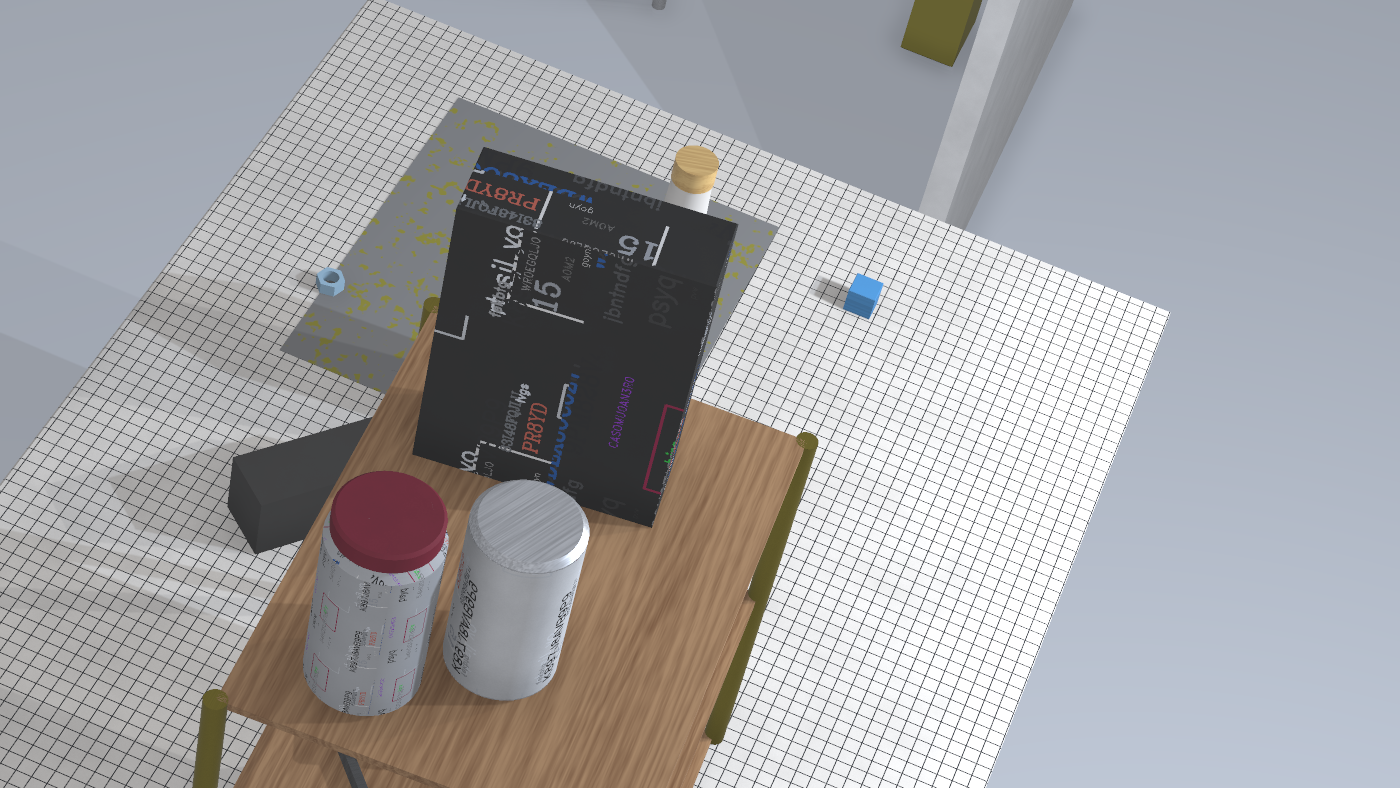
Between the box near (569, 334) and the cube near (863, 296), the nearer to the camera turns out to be the box.
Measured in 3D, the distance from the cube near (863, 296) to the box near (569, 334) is 0.72 m.
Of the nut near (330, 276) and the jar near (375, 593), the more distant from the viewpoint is the nut.
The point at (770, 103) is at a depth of 4.02 m.
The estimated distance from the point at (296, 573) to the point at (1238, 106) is 2.64 m.
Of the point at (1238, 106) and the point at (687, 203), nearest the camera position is the point at (687, 203).
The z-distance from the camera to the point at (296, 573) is 1.78 m.
